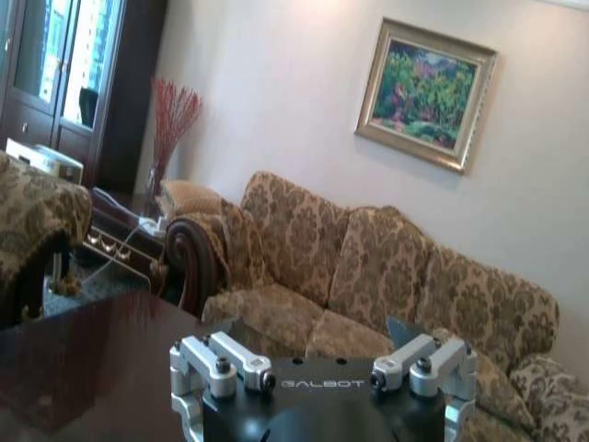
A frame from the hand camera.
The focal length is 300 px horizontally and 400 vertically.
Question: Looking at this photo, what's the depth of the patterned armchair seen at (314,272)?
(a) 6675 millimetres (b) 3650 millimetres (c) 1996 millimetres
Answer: c

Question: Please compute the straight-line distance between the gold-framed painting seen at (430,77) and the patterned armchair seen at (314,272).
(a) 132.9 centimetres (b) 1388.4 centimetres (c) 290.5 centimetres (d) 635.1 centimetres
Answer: a

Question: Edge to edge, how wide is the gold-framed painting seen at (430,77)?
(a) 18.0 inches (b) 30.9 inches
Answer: b

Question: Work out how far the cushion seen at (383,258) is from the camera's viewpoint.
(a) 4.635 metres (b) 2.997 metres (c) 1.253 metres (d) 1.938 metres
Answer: d

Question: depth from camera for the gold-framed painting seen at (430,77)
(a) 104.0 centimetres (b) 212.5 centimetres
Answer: b

